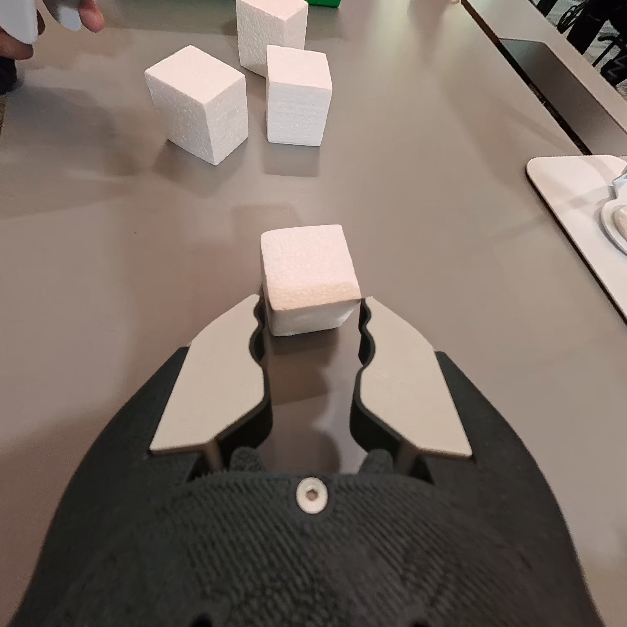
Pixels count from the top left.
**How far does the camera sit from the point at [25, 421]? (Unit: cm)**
About 13.5 cm from the camera.

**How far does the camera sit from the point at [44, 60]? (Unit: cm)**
About 23.1 cm from the camera.

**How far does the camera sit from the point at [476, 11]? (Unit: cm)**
About 43.1 cm from the camera.

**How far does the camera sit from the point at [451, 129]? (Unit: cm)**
About 29.6 cm from the camera.

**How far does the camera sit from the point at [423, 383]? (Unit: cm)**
About 8.0 cm from the camera.

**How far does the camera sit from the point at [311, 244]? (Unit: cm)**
About 14.7 cm from the camera.

